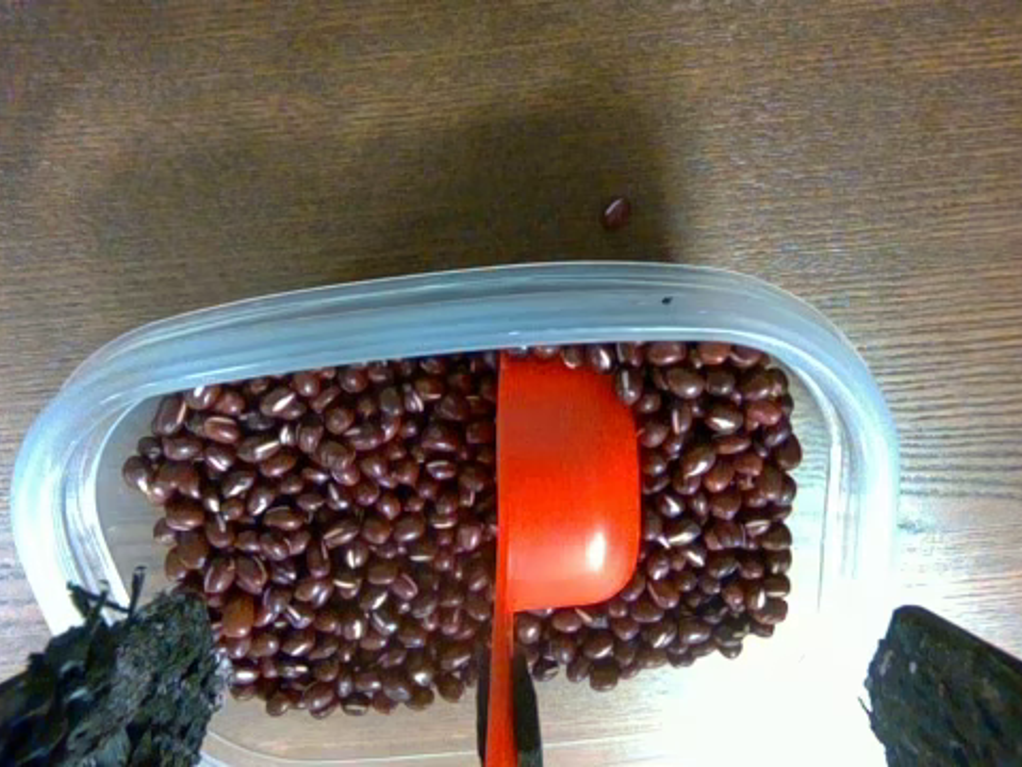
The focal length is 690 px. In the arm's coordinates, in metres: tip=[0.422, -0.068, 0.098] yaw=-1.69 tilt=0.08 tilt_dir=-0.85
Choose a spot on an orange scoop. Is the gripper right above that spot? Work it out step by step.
Orange scoop: at (567, 425)
Where the gripper would land: (542, 484)
Offset right in the picture ~ 0.006 m
Offset up in the picture ~ 0.010 m
Picture right, in the arm's axes = (cos(yaw), sin(yaw)) = (cos(-1.69), sin(-1.69)) = (-0.119, -0.993)
Picture up, in the arm's axes = (-sin(yaw), cos(yaw)) = (0.993, -0.119)
Move = offset right * picture right + offset up * picture up = 0.006 * (-0.119, -0.993) + 0.010 * (0.993, -0.119) = (0.009, -0.007) m
New position = tip + move = (0.422, -0.068) + (0.009, -0.007) = (0.431, -0.075) m
Length of the move = sqrt(0.009**2 + (-0.007)**2) = 0.011 m
Lined up (within 0.02 m)? 0.011 < 0.02, so yes
